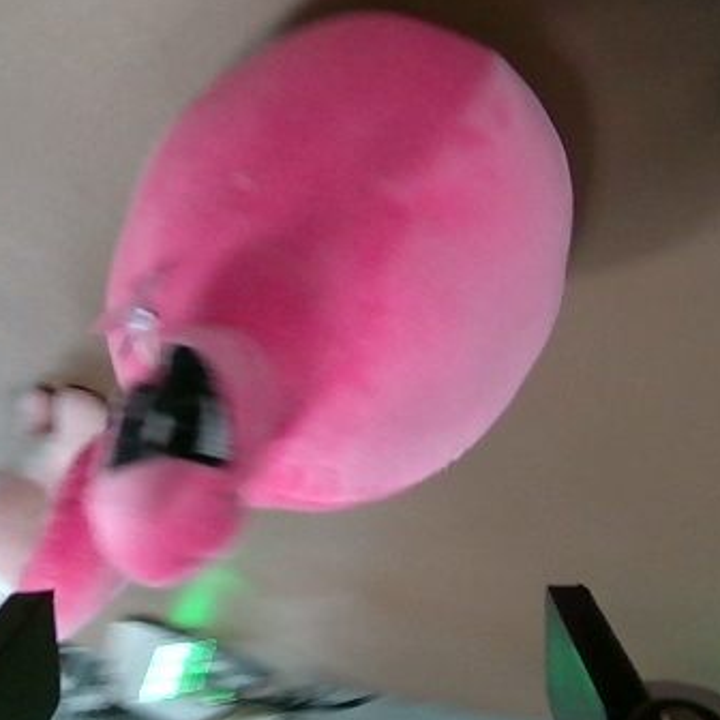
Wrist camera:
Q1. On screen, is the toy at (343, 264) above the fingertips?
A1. yes

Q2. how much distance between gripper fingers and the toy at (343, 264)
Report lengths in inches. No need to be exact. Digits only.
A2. 3

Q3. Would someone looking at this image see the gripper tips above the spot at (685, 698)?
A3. yes

